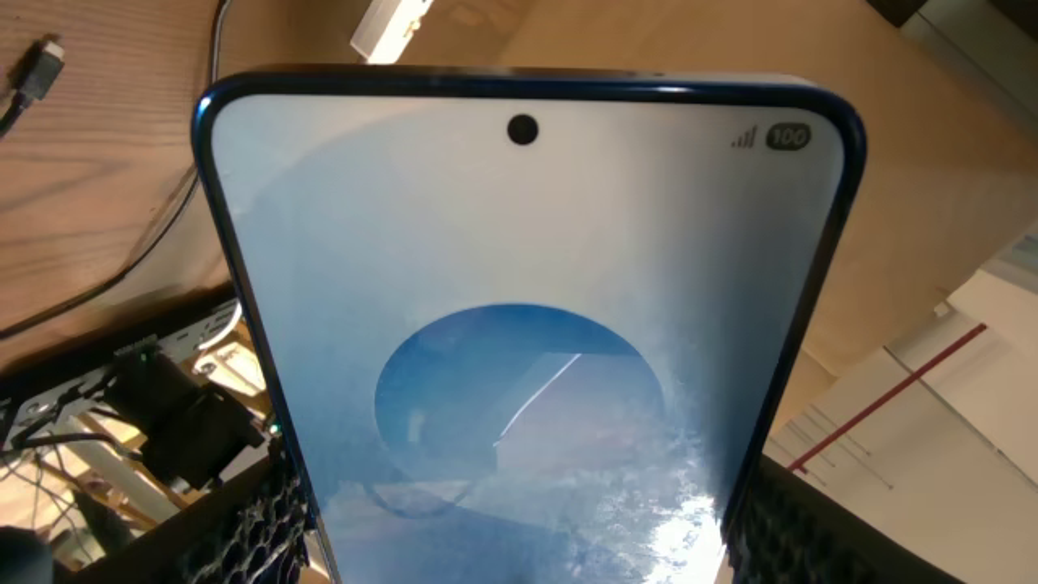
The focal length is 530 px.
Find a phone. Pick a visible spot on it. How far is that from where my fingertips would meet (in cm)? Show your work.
Where the fingertips would meet: at (517, 479), depth ≈ 9.5 cm
Phone: at (531, 242), depth ≈ 7.0 cm
Ahead = object depth − fingertip depth = 7.0 − 9.5 = -2.5 cm
Right of the fingertips ≈ 0.2 cm
Down from the fingertips ≈ -4.0 cm
Distance = √(ahead² + right² + down²) = √((-2.5)² + 0.2² + (-4.0)²) = 4.7 cm
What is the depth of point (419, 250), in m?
0.071
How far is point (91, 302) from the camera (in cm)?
43.2
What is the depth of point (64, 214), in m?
0.343
